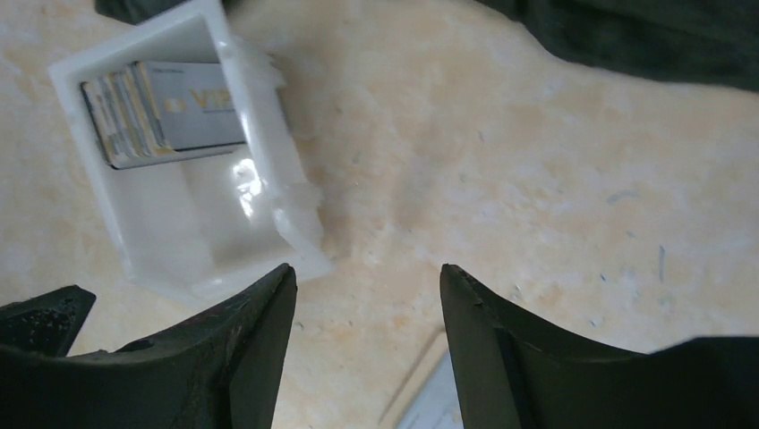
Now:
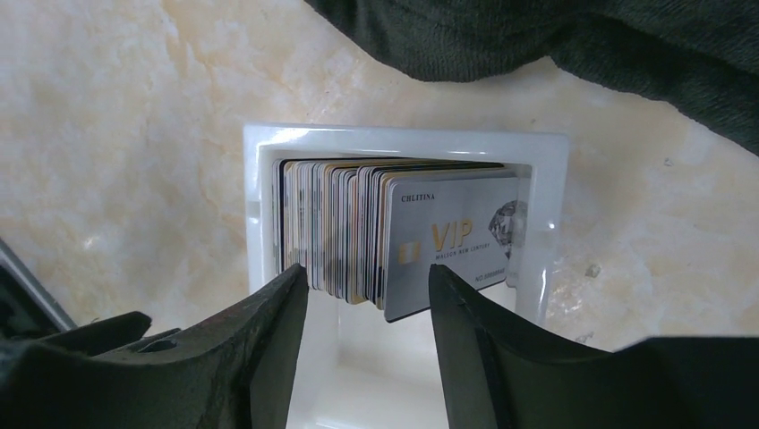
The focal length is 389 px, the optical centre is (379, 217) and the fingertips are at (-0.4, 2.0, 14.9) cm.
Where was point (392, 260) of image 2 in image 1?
[161, 110]
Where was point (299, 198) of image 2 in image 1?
[98, 101]
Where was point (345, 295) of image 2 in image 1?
[147, 150]
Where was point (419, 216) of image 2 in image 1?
[174, 83]
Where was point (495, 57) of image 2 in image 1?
out of view
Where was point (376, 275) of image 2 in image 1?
[157, 126]
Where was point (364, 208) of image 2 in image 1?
[136, 87]
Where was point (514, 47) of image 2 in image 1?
out of view
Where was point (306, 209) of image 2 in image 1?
[105, 106]
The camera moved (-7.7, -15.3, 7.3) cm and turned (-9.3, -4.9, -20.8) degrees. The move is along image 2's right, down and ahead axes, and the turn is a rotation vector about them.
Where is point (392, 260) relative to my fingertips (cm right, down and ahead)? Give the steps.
Same point in image 1: (161, 110)
Lens distortion: small
Corrected for the turn = (161, 110) rotated by (9.3, 4.9, 20.8) degrees = (252, -24)
Disparity in y = -24 - 260 = -284 px
Pixels from centre = -24 - 217 = -241 px
Depth = (focal length * move down - pixels from centre * move ahead) / disparity = (389 * (-15.3) - (-241) * 7.3) / (-284) = (-5951.7 - (-1759.3)) / (-284) = -4192.4 / (-284) = 14.8 cm
Right of the camera = (x - centre x) * depth / focal length = (392 - 379) * 14.8 / 389 = 0.5 cm
Down from the camera = (y - centre y) * depth / focal length = (260 - 217) * 14.8 / 389 = 1.6 cm
From the fingertips = (right, down, depth) - fingertips = (0.5, 1.6, 14.8) - (-0.4, 2.0, 14.9) = (0.9, -0.4, -0.1) cm
Is that point where the fingertips would close? yes
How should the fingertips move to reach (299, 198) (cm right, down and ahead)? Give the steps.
Same point in image 1: (98, 101)
Lens distortion: small
Corrected for the turn = (98, 101) rotated by (9.3, 4.9, 20.8) degrees = (196, -54)
Disparity in y = -54 - 198 = -252 px
Pixels from centre = -54 - 217 = -271 px
Depth = (focal length * move down - pixels from centre * move ahead) / disparity = (389 * (-15.3) - (-271) * 7.3) / (-252) = (-5951.7 - (-1978.3)) / (-252) = -3973.4 / (-252) = 15.8 cm
Right of the camera = (x - centre x) * depth / focal length = (299 - 379) * 15.8 / 389 = -3.2 cm
Down from the camera = (y - centre y) * depth / focal length = (198 - 217) * 15.8 / 389 = -0.8 cm
From the fingertips = (right, down, depth) - fingertips = (-3.2, -0.8, 15.8) - (-0.4, 2.0, 14.9) = (-2.8, -2.8, 0.9) cm
Is that point where the fingertips would close? no
